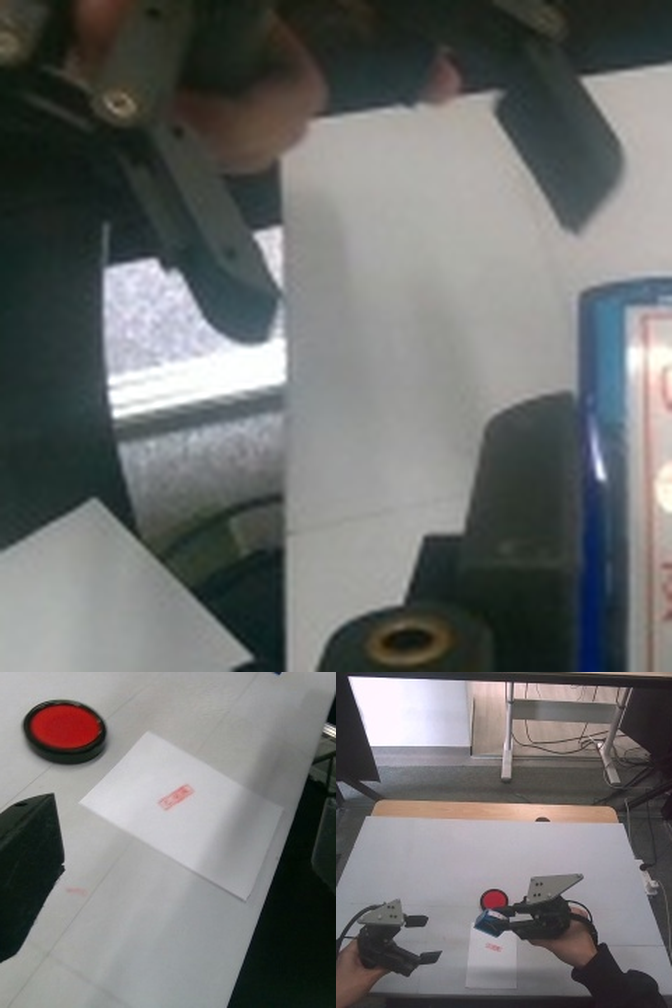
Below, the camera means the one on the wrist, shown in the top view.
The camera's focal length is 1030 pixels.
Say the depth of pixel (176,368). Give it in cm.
Approximately 155.2 centimetres.
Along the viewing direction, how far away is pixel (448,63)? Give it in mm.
Around 250 millimetres.
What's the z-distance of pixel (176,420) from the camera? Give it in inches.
Its depth is about 58.1 inches.
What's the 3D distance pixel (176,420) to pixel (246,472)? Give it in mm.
Around 159 millimetres, point to point.
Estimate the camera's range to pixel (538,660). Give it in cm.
Its depth is about 7.4 centimetres.
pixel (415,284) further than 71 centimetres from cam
No
